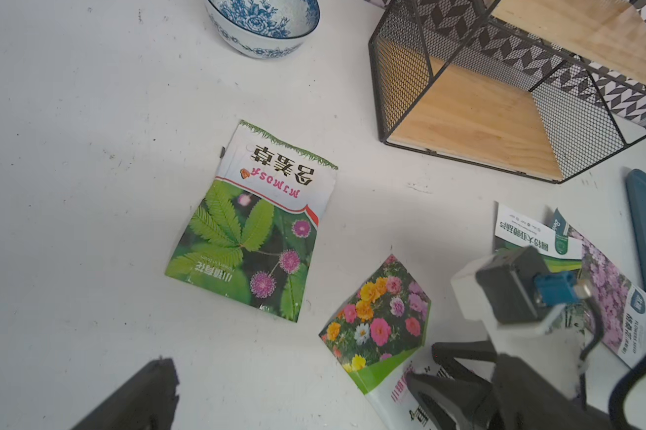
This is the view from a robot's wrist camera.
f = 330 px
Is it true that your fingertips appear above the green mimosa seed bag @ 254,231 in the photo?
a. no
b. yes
a. no
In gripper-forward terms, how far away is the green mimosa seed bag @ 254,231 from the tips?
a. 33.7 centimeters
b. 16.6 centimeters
b. 16.6 centimeters
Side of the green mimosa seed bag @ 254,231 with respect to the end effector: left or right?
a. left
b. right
a. left
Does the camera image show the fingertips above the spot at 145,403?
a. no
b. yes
b. yes
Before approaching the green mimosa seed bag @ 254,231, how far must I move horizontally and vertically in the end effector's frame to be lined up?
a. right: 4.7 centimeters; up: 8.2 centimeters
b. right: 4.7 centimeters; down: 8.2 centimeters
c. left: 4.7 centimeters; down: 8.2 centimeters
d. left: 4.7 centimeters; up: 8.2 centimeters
c. left: 4.7 centimeters; down: 8.2 centimeters
